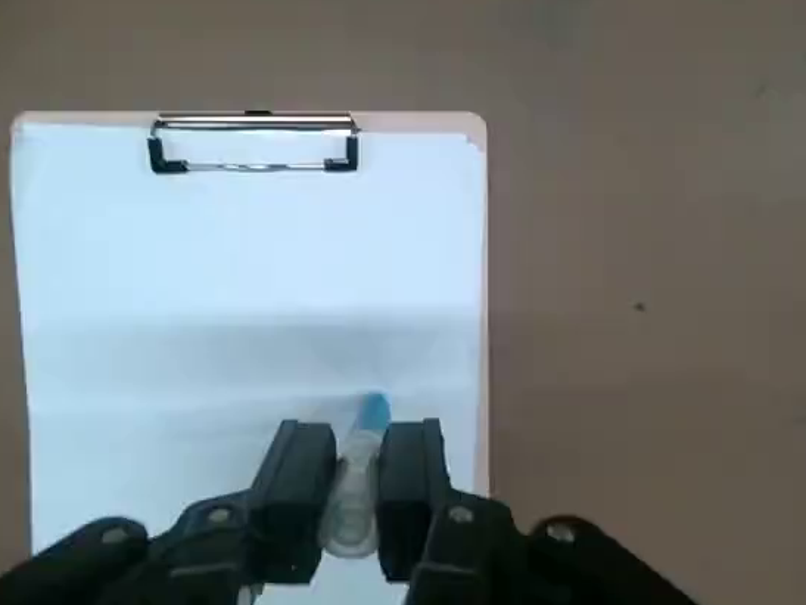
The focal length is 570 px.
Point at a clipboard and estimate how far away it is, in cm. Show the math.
Location: (298, 256)
Endpoints: (22, 330), (485, 326)
Size in pixels = sqrt((485 - 22)**2 + (330 - 326)**2) = 463 px
Physical size ~ 22.0 cm
Depth = focal length * physical size / size in pixels = 570 * 22.0 / 463 = 27.1 cm
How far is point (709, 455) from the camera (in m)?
0.31
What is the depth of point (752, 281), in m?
0.31
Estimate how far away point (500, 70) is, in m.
0.28
